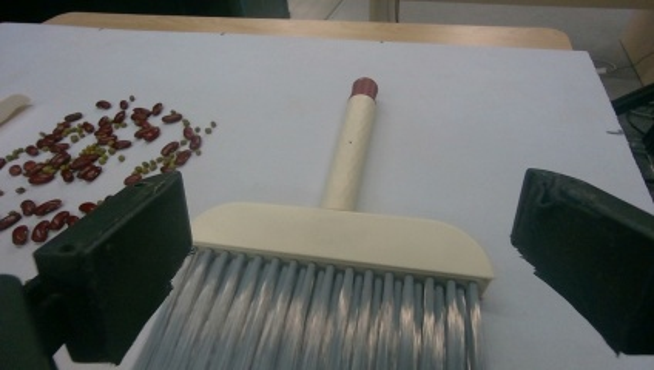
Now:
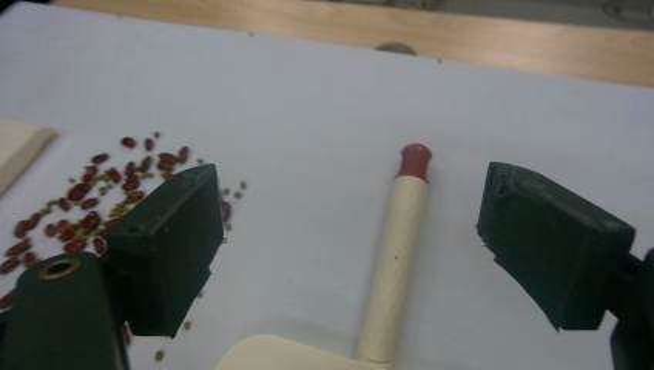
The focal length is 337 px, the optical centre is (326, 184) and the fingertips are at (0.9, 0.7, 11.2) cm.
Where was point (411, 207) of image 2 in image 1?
[361, 112]
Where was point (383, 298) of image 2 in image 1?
[340, 167]
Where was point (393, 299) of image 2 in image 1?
[349, 169]
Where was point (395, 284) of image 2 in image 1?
[350, 158]
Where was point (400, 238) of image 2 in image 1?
[352, 130]
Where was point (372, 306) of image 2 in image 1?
[331, 176]
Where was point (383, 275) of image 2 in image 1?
[339, 154]
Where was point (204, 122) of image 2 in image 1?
[177, 88]
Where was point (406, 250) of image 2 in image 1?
[359, 138]
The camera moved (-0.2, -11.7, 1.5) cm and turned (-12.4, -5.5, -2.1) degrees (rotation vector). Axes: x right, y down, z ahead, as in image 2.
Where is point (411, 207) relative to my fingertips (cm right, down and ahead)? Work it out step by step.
Same point in image 1: (361, 112)
Lens distortion: small
Corrected for the turn = (361, 112) rotated by (12.4, 5.5, 2.1) degrees = (402, 31)
Shift in y = 31 − 207 = -176 px
Pixels from centre = 31 − 184 = -153 px
Depth = (focal length × move down − pixels from centre × move ahead) / shift = (337 × (-11.7) − (-153) × 1.5) / (-176) = (-3942.9 − (-229.5)) / (-176) = -3713.4 / (-176) = 21.1 cm
Right of the camera = (x − centre x) × depth / focal length = (411 − 326) × 21.1 / 337 = 5.3 cm
Down from the camera = (y − centre y) × depth / focal length = (207 − 184) × 21.1 / 337 = 1.4 cm
From the fingertips = (right, down, depth) − fingertips = (5.3, 1.4, 21.1) − (0.9, 0.7, 11.2) = (4.4, 0.7, 9.9) cm
If I closed now, would that point be between the fingertips? no
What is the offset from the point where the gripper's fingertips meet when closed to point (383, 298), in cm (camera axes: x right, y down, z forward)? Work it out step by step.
Same point in image 1: (340, 167)
Lens distortion: small
Corrected for the turn = (340, 167) rotated by (12.4, 5.5, 2.1) degrees = (376, 93)
Shift in y = 93 − 298 = -205 px
Pixels from centre = 93 − 184 = -91 px
Depth = (focal length × move down − pixels from centre × move ahead) / shift = (337 × (-11.7) − (-91) × 1.5) / (-205) = (-3942.9 − (-136.5)) / (-205) = -3806.4 / (-205) = 18.6 cm
Right of the camera = (x − centre x) × depth / focal length = (383 − 326) × 18.6 / 337 = 3.1 cm
Down from the camera = (y − centre y) × depth / focal length = (298 − 184) × 18.6 / 337 = 6.3 cm
From the fingertips = (right, down, depth) − fingertips = (3.1, 6.3, 18.6) − (0.9, 0.7, 11.2) = (2.2, 5.6, 7.4) cm
If I closed now, would that point be between the fingertips? no
